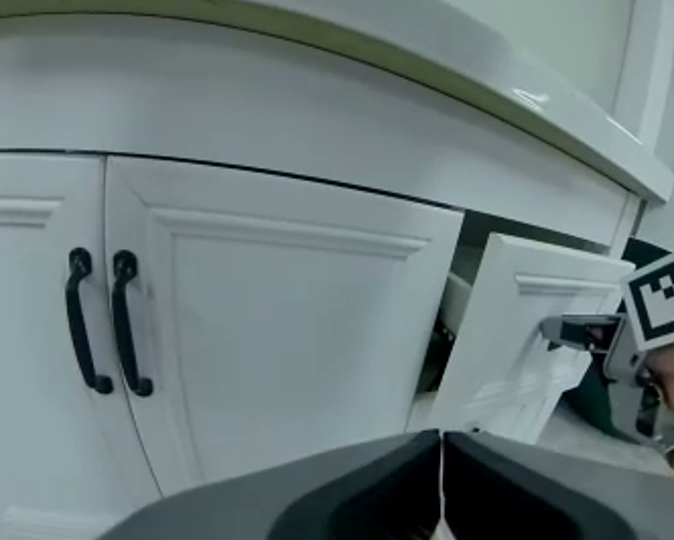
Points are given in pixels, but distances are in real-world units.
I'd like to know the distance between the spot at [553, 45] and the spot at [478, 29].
1210 millimetres

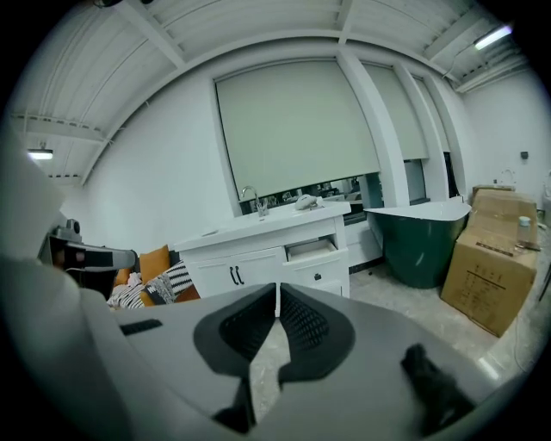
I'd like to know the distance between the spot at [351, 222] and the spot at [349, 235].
139 millimetres

